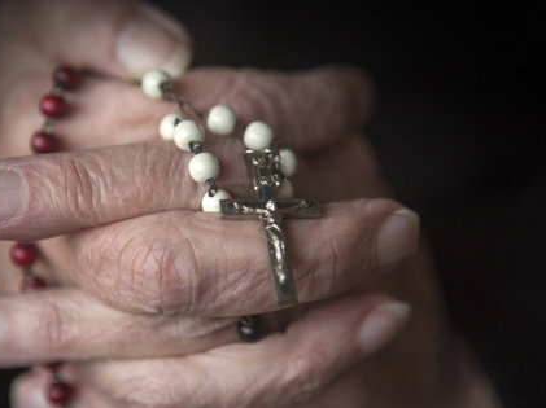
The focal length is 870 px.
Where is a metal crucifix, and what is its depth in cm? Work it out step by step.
Pixel: (271, 218)
Opposite edges: (258, 150), (289, 305)
Span in pixels = √((289 − 258)² + (305 − 150)²) = 158 px
Actual span ≈ 3.7 cm
Distance = focal length × actual span ÷ span in pixels = 870 × 3.7 ÷ 158 = 20.4 cm
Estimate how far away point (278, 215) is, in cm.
20.5
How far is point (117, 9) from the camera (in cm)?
24.6
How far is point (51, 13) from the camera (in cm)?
25.6
